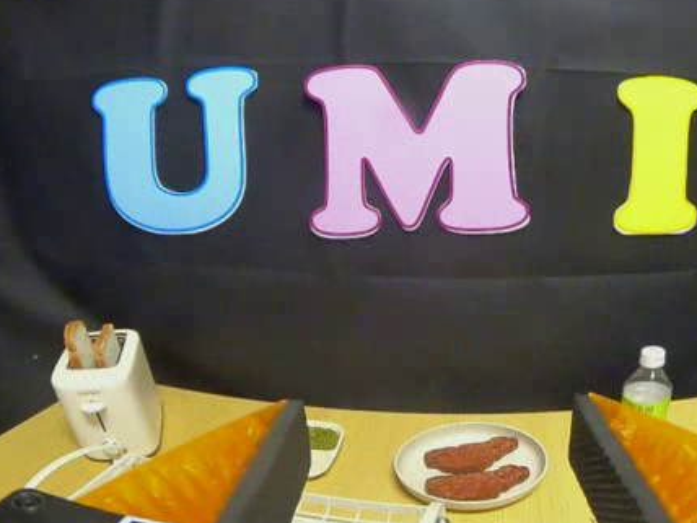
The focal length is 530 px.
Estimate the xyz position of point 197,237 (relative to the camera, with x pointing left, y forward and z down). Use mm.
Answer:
(261, 894, -42)

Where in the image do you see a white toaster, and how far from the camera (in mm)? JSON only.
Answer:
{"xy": [108, 393], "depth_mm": 660}

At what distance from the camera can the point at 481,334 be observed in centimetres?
86.0

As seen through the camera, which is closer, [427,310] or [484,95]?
[484,95]

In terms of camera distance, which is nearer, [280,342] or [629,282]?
[629,282]

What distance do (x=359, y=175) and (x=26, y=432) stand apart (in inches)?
30.86

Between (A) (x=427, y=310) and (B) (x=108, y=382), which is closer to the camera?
(B) (x=108, y=382)

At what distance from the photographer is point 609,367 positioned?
33.30 inches

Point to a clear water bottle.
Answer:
(645, 383)

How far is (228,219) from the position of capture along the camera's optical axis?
0.877m

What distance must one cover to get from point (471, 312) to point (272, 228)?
0.359 m

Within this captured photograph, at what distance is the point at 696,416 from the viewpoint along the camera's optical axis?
26.17 inches

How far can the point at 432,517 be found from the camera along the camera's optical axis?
0.443m

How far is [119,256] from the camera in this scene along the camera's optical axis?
93.1 centimetres

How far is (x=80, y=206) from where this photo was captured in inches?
36.16

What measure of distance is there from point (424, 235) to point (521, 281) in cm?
18.1

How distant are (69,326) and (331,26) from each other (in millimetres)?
671

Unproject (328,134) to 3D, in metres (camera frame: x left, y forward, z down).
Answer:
(0.036, 0.816, -0.226)

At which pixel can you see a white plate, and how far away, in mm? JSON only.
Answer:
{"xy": [471, 466], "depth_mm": 647}

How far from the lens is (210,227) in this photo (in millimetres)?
885
